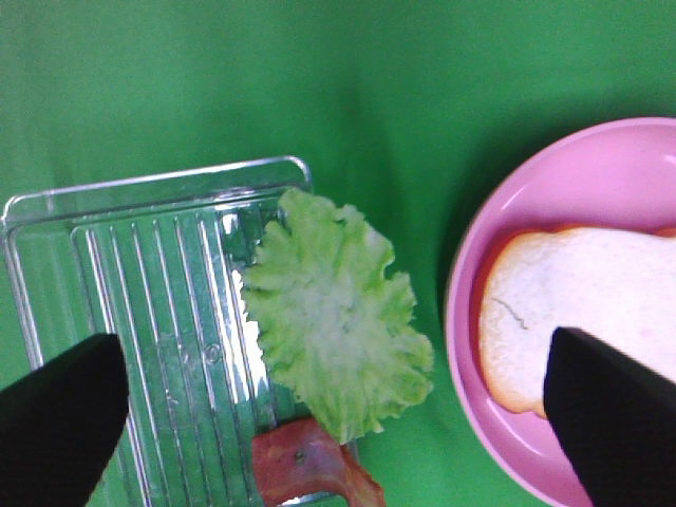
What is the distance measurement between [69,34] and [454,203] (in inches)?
8.38

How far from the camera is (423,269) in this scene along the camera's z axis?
28.2 centimetres

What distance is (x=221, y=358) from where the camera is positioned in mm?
281

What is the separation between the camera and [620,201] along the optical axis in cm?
28.1

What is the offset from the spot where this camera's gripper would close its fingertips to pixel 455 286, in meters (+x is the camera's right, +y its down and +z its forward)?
(0.058, -0.005, 0.130)

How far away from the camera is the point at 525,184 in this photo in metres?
0.26

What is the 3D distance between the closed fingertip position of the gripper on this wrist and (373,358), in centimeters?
9.6

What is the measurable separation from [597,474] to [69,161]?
10.26 inches

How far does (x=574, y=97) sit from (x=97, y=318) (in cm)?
27.6

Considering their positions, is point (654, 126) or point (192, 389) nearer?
point (654, 126)

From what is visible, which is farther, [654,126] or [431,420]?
[431,420]

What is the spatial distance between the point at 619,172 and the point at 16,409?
0.28 m

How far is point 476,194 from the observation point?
0.28 m

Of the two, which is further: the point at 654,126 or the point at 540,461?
the point at 540,461

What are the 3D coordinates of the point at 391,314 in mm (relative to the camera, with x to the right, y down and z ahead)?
(22, 33, 203)

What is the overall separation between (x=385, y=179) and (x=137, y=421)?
185mm

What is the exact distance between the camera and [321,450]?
0.29 metres

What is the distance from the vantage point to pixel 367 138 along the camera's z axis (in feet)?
0.90

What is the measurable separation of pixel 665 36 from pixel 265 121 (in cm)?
21.6

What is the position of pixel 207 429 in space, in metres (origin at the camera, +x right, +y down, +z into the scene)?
(-0.069, 0.108, 0.284)

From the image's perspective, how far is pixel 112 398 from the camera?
0.369 feet

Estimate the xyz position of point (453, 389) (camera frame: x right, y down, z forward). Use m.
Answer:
(0.065, 0.088, 0.290)

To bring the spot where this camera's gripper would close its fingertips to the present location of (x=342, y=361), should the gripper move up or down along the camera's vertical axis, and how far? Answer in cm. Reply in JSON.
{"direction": "down", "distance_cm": 2.5}

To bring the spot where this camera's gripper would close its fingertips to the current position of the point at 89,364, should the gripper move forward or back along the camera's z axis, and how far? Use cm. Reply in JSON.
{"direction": "back", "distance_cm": 1.8}

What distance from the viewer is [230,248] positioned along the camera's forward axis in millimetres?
275
